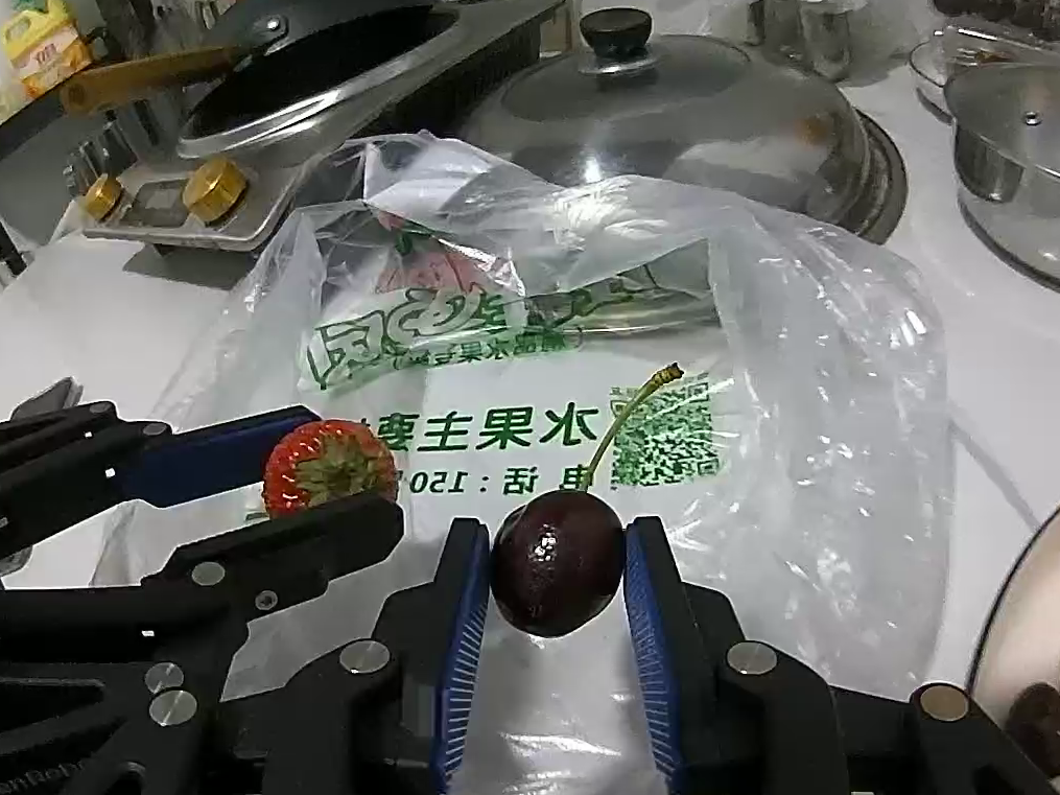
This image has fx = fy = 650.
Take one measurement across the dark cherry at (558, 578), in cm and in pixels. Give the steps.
Real size: about 2.8 cm
Edges: (558, 490), (558, 637)
Size in pixels = 637 - 490 = 147 px
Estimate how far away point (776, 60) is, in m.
0.35
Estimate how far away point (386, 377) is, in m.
0.30
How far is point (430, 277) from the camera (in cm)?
28.6
